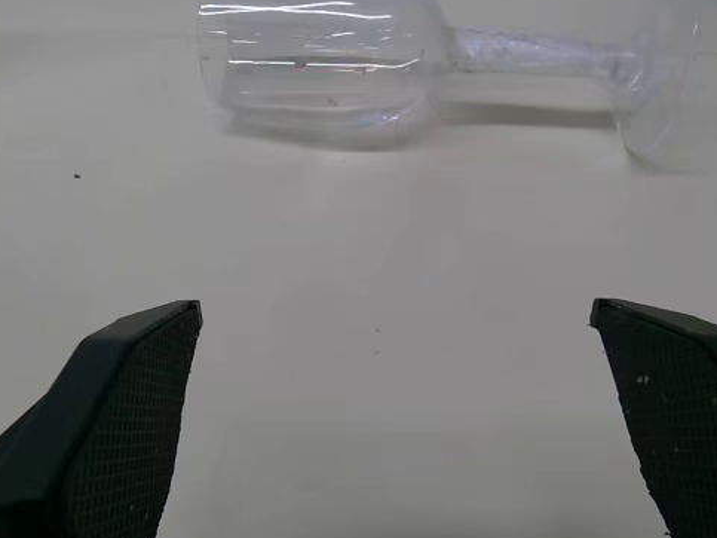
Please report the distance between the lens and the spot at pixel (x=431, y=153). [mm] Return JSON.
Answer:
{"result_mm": 254}
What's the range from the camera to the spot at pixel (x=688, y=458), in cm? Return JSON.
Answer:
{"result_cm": 7.8}
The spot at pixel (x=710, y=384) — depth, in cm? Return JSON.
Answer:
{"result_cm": 7.4}
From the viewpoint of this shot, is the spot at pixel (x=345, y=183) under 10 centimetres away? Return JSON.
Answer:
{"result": false}
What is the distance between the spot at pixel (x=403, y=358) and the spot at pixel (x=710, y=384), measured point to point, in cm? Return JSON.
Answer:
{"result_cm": 10.8}
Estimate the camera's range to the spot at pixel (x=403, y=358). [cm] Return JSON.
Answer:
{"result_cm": 17.7}
